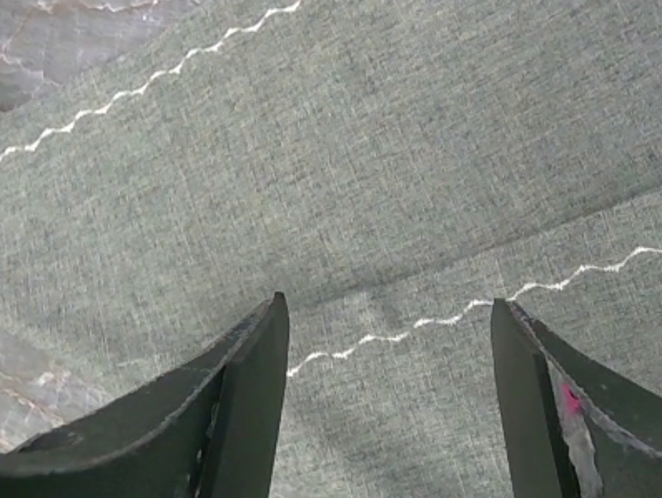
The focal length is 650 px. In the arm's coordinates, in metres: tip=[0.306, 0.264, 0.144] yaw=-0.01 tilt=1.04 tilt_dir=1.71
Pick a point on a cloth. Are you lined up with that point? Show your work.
Cloth: pixel (543, 84)
Going straight down, the gripper lands at: (465, 321)
Gap right in the image ≈ 0.035 m
Gap up in the image ≈ 0.099 m
Image right, in the arm's axes = (cos(yaw), sin(yaw)) = (cos(-0.01), sin(-0.01)) = (1.000, -0.010)
Image up, in the arm's axes = (-sin(yaw), cos(yaw)) = (0.010, 1.000)
Move = gap right × image right + gap up × image up = 0.035 × (1.000, -0.010) + 0.099 × (0.010, 1.000) = (0.036, 0.099) m
Target = tip + move = (0.306, 0.264) + (0.036, 0.099) = (0.342, 0.363) m
Distance to move = √(0.036² + 0.099²) = 0.105 m
Lined up (within 0.02 m)? 0.105 ≥ 0.02, so no
